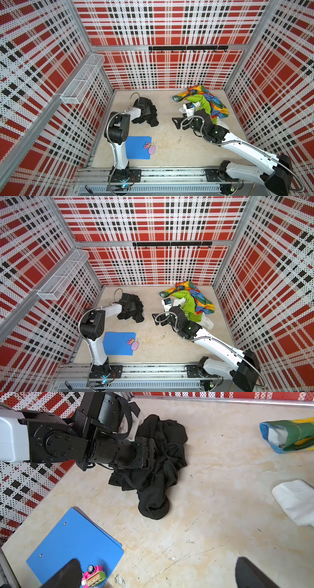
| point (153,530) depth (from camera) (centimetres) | 38.6 |
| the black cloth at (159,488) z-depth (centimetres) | 37.9 |
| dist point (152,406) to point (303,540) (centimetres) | 59.8 |
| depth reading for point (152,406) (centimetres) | 64.3 |
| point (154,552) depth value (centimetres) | 36.0 |
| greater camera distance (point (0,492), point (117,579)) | point (0,492) |
